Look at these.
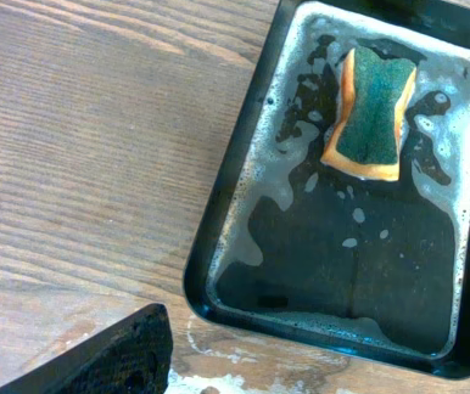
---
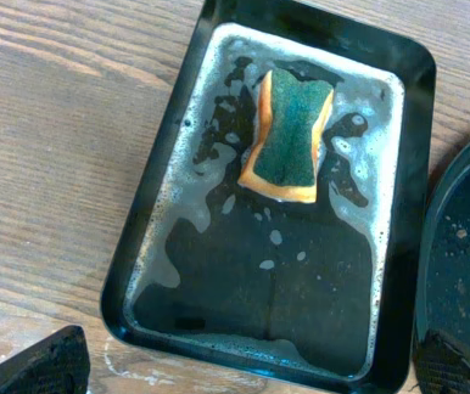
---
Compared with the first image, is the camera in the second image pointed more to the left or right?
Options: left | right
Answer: right
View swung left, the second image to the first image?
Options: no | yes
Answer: yes
